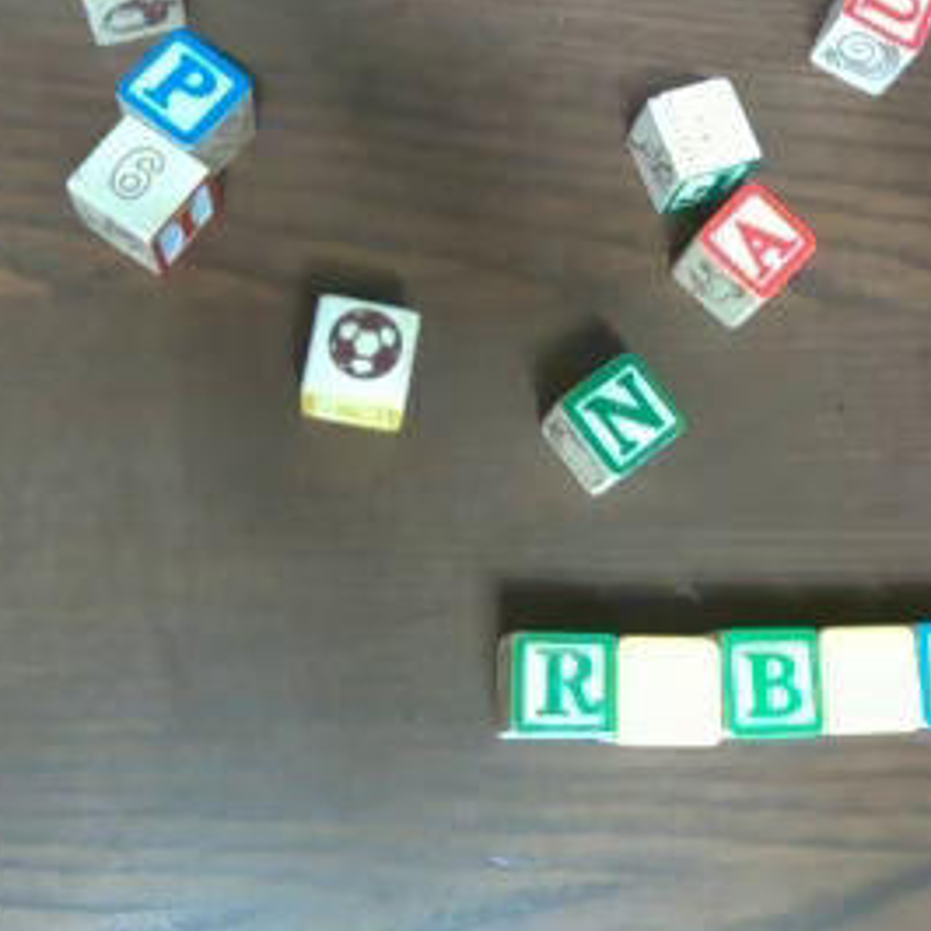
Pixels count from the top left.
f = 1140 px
To help a person at the camera spot the blue-bordered cube at pixel (183, 89), should I tell them it's right or left of the yellow-faced block at pixel (666, 666)?
Answer:
Left.
Sweeping your gaze up the frame from its lower edge, which would you notice first, the blue-bordered cube at pixel (183, 89) or the yellow-faced block at pixel (666, 666)?
Answer:
The yellow-faced block.
Were the photo reflected across its horizontal midline, where would the blue-bordered cube at pixel (183, 89) end up, right or left?
Answer:
Left.
Is the yellow-faced block at pixel (666, 666) closer to the image's left edge than to its right edge?
Answer:
No.
